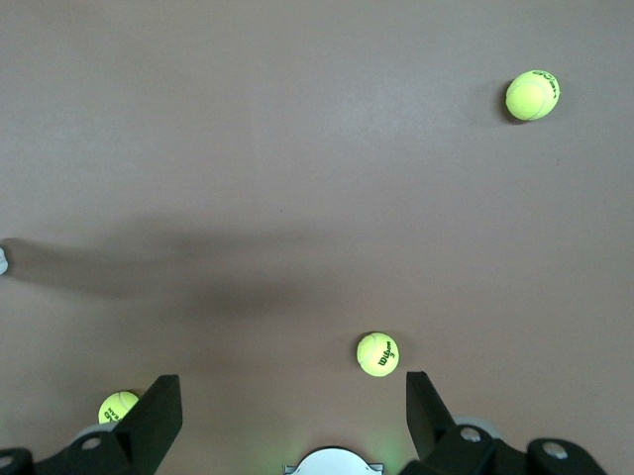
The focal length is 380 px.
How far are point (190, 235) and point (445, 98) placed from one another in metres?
0.46

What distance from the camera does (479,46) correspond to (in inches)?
22.10

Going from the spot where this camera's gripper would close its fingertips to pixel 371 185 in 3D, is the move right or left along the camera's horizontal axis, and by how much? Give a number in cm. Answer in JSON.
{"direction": "right", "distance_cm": 9.4}

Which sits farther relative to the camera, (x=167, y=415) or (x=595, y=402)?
(x=595, y=402)

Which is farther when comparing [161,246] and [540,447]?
[161,246]

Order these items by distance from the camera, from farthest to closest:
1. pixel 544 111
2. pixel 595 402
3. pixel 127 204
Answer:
1. pixel 595 402
2. pixel 127 204
3. pixel 544 111

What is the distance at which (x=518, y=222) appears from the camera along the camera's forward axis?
61.1 cm

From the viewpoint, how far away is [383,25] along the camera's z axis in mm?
561

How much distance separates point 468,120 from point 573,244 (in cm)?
26.7

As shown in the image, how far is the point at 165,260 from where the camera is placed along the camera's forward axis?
645mm

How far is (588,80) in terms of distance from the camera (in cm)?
56.5

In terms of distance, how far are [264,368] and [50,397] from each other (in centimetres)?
41.0

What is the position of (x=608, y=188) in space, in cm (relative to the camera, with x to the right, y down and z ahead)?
(45.4, -7.9, 59.5)

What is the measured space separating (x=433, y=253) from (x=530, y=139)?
229 millimetres

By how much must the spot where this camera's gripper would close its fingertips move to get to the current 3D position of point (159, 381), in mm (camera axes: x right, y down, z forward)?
(-61, 4, 7)

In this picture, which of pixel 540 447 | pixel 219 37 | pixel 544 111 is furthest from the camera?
pixel 219 37

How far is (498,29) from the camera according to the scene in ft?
1.82

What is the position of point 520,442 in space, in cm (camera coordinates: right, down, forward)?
(36.7, 37.2, 69.2)

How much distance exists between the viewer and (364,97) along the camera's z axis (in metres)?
0.58

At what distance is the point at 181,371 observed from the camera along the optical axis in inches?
27.01

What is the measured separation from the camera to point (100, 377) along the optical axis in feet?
2.28

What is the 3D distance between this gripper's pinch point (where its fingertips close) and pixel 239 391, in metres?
0.59

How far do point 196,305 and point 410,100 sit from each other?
484 mm

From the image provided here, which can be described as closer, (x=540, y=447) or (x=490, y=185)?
(x=540, y=447)

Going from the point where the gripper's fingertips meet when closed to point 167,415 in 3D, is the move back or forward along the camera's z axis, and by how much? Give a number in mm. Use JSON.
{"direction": "back", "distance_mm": 21}

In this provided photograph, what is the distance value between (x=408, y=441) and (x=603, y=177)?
1.827 ft

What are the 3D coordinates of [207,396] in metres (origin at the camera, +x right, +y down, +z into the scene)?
(-0.204, 0.287, 0.695)
